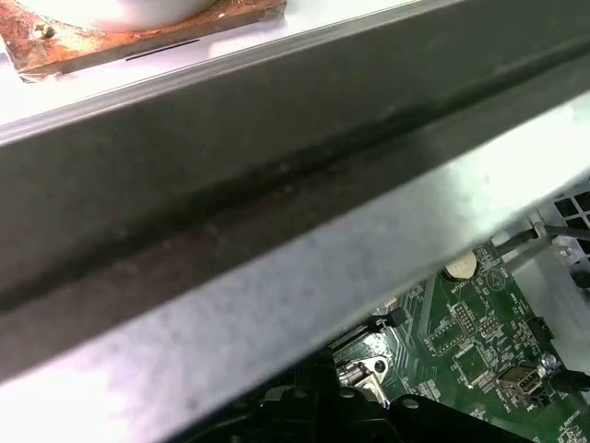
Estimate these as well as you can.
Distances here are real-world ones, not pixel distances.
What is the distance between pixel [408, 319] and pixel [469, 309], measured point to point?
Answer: ~3.7 cm
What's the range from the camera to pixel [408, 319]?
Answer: ~18.4 cm
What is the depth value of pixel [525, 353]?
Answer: ~19.5 cm
